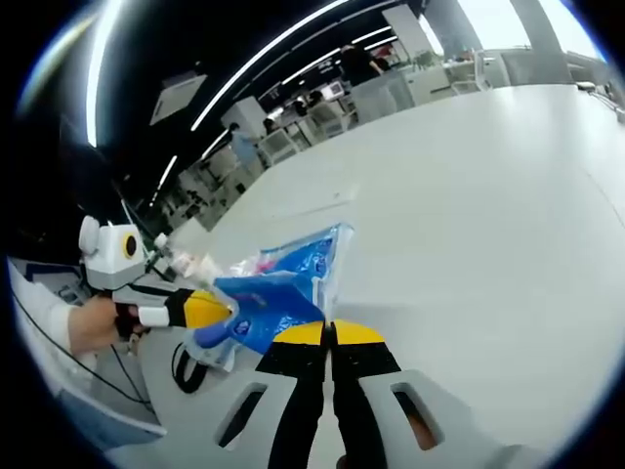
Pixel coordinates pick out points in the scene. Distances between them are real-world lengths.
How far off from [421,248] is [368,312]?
95 millimetres

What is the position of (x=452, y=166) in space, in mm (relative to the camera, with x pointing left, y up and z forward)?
(-219, 106, 294)

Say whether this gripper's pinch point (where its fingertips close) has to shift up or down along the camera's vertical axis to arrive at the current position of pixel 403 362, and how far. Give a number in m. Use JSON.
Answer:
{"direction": "down", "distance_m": 0.059}

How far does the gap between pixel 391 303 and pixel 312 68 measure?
11.936 ft

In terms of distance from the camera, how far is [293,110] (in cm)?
315.4

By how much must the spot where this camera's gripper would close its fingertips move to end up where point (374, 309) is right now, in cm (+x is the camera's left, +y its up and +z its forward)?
(-4.0, -2.8, 7.0)

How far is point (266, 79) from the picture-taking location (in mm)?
4161

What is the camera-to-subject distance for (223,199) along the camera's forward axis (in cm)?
458.0

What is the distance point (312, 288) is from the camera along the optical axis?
4.84 inches

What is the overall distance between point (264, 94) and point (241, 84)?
74.72 inches

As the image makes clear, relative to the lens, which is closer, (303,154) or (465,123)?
(465,123)

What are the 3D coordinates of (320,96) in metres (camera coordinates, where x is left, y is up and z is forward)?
(0.049, 1.775, 2.374)

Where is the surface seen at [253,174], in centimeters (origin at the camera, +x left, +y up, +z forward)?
(135.5, 103.2, 369.8)

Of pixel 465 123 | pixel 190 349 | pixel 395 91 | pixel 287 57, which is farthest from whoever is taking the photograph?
pixel 287 57

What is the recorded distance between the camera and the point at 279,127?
2858 mm

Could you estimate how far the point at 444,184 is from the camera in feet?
0.905

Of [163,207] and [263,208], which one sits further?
[163,207]

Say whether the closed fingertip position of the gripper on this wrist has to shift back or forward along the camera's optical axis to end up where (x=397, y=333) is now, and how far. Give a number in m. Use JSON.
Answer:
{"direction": "forward", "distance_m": 0.036}

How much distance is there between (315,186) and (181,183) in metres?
5.380

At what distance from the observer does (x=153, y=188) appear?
12.938 ft

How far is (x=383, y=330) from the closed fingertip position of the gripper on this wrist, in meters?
0.077

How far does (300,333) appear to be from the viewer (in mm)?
87

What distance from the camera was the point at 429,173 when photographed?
31.7cm

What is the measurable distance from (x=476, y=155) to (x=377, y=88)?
127.3 centimetres

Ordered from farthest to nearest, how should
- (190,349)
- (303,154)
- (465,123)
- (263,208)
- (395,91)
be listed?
(395,91), (303,154), (263,208), (465,123), (190,349)

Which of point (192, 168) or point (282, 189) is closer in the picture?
point (282, 189)

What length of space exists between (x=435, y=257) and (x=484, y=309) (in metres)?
0.084
